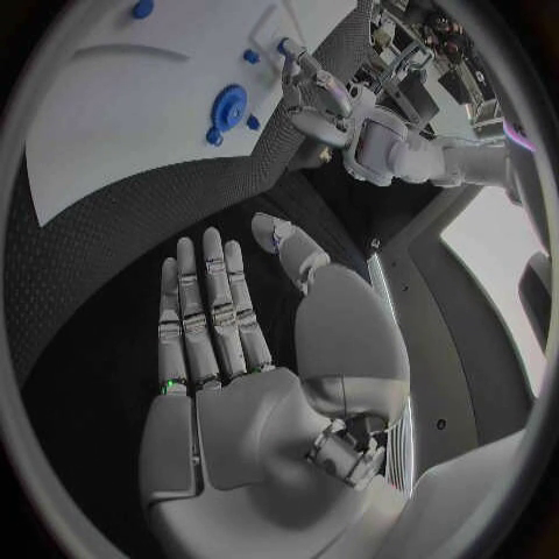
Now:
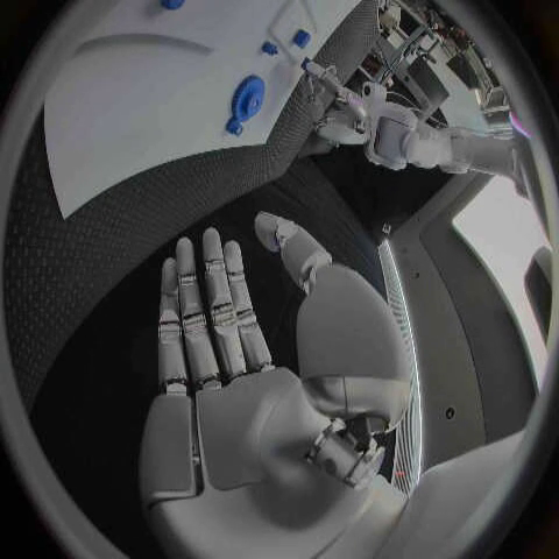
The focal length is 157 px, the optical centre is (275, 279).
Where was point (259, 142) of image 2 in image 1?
[241, 154]
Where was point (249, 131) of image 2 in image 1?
[230, 141]
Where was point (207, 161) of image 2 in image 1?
[187, 171]
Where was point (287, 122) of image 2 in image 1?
[273, 134]
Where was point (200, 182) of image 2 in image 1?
[180, 192]
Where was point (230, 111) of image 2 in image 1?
[209, 120]
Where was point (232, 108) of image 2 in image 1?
[212, 118]
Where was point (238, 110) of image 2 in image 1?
[217, 119]
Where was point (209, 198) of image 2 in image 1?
[190, 209]
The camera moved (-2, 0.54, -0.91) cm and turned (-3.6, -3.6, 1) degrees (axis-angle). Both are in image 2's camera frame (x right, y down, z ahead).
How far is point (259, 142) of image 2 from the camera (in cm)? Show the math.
Same point in image 1: (241, 154)
Lens distortion: too large to triangulate
Depth by eye: about 30.0 cm
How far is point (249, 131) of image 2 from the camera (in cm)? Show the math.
Same point in image 1: (230, 141)
Lens distortion: too large to triangulate
Depth by eye: about 24.2 cm
